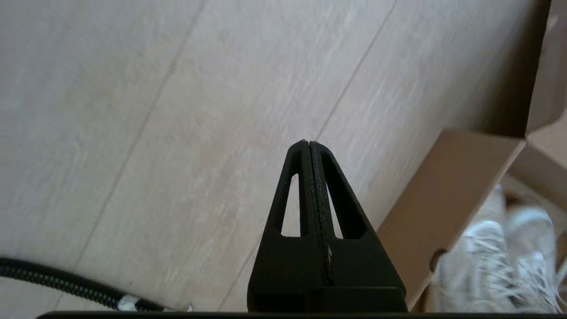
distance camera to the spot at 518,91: 15.9 inches
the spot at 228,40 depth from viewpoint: 14.0 inches
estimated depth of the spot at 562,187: 14.3 inches
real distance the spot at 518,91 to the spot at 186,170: 18.8 inches
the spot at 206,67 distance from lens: 14.1 inches
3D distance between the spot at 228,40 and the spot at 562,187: 18.2 inches
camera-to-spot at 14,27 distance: 13.0 inches
